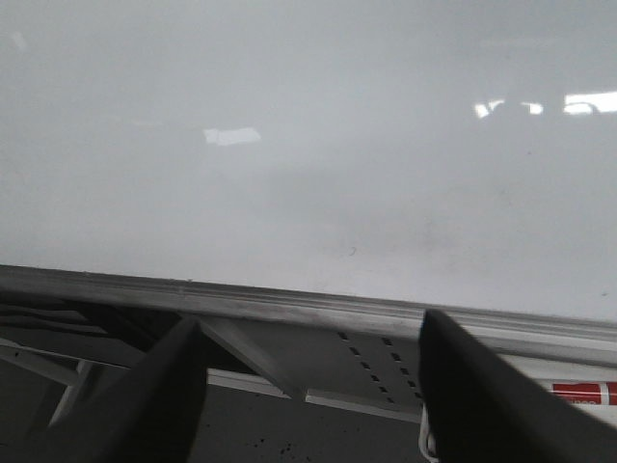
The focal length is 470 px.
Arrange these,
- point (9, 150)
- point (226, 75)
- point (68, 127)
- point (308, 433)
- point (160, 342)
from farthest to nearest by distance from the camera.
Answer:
point (308, 433), point (9, 150), point (68, 127), point (226, 75), point (160, 342)

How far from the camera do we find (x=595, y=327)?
19.3cm

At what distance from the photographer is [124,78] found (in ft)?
0.834

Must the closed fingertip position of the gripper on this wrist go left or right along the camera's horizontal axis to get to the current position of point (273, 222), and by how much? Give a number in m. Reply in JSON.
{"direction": "left", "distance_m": 0.021}

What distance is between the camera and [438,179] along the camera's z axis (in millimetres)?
202

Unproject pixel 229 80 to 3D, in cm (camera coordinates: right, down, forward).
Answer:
(-4.0, -6.8, 22.9)

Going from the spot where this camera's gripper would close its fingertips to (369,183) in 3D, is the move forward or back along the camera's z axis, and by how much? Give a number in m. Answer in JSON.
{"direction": "forward", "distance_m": 0.098}

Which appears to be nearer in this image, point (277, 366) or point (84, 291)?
point (84, 291)

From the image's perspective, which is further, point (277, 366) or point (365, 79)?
point (277, 366)

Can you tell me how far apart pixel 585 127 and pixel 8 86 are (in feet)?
1.030

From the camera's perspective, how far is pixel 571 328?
0.645 feet

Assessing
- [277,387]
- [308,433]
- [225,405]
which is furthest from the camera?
[225,405]

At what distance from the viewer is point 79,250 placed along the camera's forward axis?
1.017ft

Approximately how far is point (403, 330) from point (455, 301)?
2.9cm

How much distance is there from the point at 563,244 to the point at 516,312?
0.036 meters

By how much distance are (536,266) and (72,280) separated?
0.918 ft

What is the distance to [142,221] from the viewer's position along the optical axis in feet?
0.921

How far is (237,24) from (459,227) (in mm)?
136

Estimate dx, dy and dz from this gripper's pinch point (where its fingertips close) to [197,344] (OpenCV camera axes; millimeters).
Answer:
(-26, -5, -12)

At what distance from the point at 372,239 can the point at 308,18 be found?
0.335 feet

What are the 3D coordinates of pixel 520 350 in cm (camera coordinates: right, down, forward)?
(9.0, 5.6, 20.6)

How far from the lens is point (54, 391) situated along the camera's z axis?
1.236 m

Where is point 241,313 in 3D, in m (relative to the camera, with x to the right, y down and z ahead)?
(-0.040, 0.051, 0.264)

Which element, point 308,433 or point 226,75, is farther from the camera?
point 308,433

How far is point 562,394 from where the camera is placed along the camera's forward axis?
1.050 feet

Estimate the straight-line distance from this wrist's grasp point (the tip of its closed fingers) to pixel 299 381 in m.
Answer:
0.533

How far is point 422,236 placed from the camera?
0.697 ft
